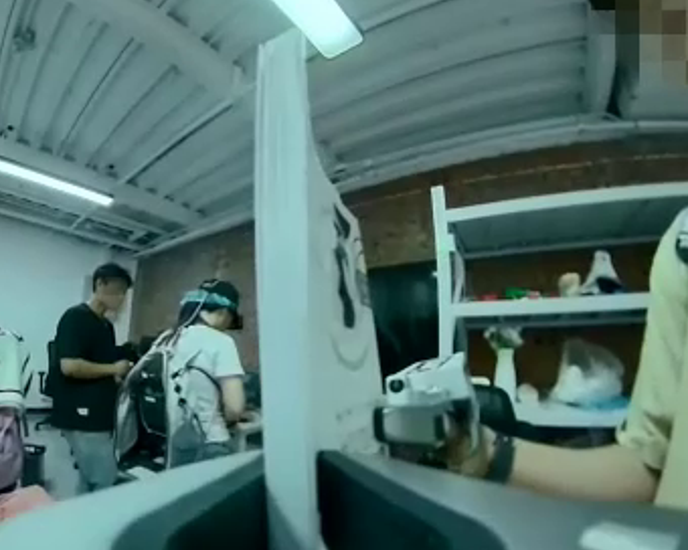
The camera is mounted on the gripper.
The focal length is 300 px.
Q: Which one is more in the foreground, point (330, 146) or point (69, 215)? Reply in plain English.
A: Point (330, 146), by the look of it.
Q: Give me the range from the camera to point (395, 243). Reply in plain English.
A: 2.25 m or so.
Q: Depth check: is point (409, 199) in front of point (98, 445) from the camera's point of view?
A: no
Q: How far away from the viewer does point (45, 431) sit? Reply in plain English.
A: Roughly 1.99 m from the viewpoint.
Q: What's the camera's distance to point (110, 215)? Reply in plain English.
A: Somewhere near 3.10 m.
